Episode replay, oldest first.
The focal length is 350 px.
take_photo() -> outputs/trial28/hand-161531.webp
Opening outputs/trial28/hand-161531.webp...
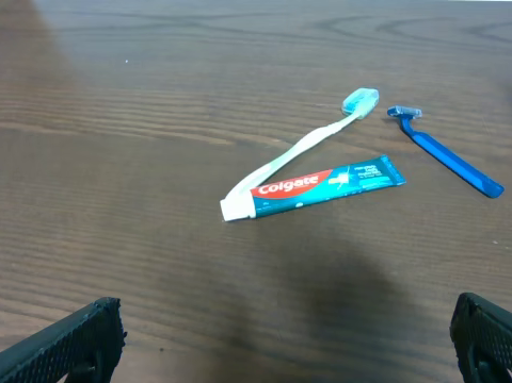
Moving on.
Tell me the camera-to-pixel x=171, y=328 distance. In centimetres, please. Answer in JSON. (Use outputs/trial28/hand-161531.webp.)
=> {"estimate_cm": 21.8}
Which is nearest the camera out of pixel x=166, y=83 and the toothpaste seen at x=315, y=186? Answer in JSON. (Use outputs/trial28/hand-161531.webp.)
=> {"estimate": "toothpaste seen at x=315, y=186"}
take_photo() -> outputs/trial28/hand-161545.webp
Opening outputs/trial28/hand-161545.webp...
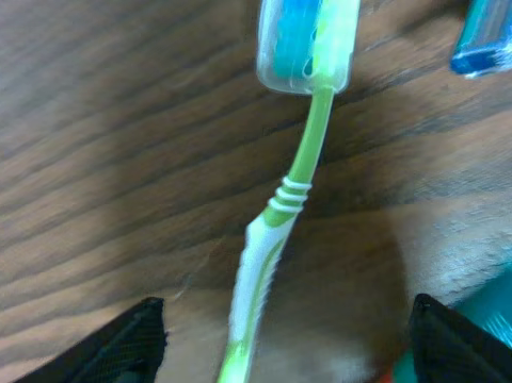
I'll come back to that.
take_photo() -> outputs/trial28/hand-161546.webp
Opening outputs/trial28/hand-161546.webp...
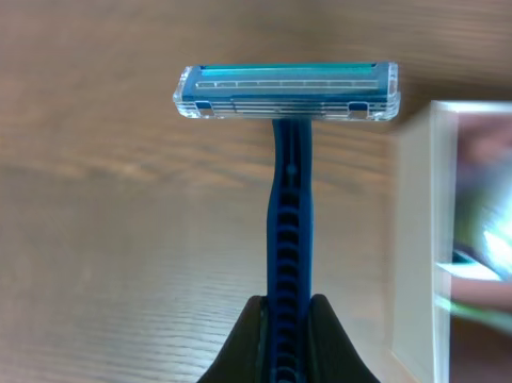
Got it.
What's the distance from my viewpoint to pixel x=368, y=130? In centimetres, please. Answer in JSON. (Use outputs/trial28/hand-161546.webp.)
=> {"estimate_cm": 30.6}
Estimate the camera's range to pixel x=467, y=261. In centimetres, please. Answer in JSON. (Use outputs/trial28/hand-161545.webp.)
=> {"estimate_cm": 9.4}
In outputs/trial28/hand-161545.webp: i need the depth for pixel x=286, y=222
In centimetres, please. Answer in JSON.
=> {"estimate_cm": 10.2}
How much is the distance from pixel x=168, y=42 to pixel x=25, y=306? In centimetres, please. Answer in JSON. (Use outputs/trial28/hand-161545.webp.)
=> {"estimate_cm": 11.2}
